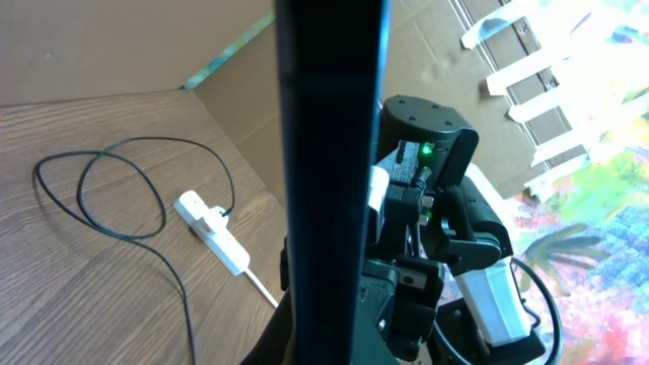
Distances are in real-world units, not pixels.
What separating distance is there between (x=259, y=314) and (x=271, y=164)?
0.481 m

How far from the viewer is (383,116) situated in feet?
0.751

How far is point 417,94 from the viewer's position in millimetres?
939

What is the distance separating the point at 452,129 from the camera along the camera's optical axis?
0.757 feet

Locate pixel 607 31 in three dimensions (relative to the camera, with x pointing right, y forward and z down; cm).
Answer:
(74.7, 86.3, -40.0)

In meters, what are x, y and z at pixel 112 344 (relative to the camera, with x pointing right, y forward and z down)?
(-0.286, 0.437, 0.216)

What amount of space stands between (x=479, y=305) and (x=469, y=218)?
0.137 meters

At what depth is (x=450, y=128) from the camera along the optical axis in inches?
9.04

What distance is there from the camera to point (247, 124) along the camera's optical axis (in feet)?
3.332

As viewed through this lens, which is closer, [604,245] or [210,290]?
[210,290]

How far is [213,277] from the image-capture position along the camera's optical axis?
658 millimetres

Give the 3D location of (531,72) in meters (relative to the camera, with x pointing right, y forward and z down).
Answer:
(0.572, 0.904, -0.307)

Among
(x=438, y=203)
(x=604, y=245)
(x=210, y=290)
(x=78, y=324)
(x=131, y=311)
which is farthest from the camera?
(x=604, y=245)

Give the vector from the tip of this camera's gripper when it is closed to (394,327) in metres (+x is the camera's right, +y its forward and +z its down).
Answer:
(0.045, 0.111, 0.057)

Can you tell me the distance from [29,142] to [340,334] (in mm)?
629

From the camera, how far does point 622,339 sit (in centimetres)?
108.4

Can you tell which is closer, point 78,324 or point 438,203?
point 438,203

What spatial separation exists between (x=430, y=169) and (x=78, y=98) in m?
0.676

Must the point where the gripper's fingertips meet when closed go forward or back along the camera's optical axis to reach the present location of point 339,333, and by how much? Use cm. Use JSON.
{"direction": "back", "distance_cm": 3.4}

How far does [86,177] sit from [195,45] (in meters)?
0.371

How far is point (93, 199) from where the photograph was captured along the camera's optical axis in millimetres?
531

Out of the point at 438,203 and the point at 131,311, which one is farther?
the point at 131,311

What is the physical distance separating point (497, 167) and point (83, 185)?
1.011m

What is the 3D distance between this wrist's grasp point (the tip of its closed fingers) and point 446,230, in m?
0.197

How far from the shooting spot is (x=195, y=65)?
2.780ft

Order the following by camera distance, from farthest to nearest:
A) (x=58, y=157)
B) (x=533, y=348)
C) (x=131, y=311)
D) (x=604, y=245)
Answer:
(x=604, y=245), (x=58, y=157), (x=131, y=311), (x=533, y=348)

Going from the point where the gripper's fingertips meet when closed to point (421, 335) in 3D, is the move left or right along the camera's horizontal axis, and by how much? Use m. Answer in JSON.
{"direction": "right", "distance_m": 0.061}
